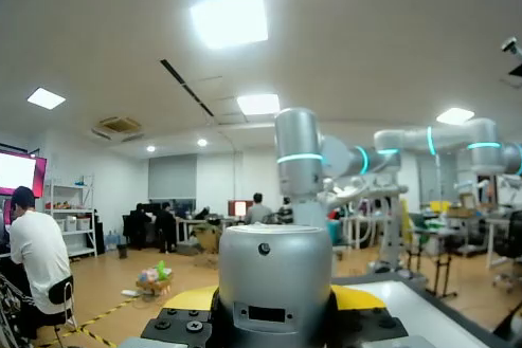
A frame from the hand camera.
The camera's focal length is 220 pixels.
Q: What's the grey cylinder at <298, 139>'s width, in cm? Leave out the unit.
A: 9.0
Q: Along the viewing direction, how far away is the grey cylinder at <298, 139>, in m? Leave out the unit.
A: 0.455
